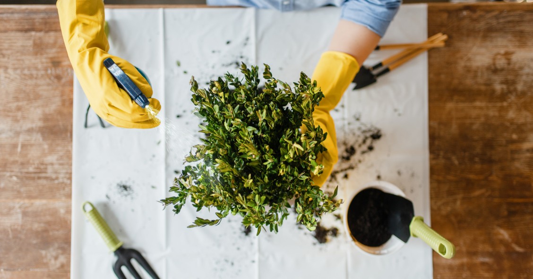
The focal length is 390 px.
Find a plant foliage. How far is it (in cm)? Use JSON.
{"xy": [255, 153], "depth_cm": 51.1}
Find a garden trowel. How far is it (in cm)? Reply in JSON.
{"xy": [414, 225], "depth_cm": 69.8}
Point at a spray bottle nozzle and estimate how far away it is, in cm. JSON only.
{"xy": [126, 83], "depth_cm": 60.1}
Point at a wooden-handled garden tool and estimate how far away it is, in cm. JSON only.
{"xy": [396, 59], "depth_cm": 81.5}
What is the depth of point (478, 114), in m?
0.822
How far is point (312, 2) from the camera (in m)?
0.796
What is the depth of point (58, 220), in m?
0.798
